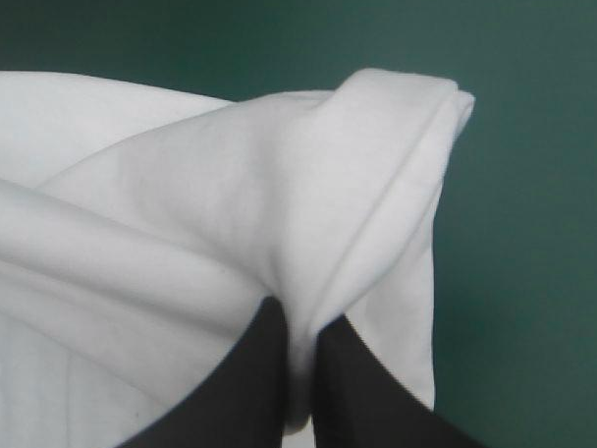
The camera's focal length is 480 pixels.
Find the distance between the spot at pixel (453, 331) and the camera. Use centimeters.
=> 18.5
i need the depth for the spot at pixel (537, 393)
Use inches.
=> 7.1
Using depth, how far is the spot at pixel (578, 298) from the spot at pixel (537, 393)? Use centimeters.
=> 3.7
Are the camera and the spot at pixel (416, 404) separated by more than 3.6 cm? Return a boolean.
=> True
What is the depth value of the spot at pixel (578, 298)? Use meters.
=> 0.177
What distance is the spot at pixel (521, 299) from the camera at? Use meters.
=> 0.181
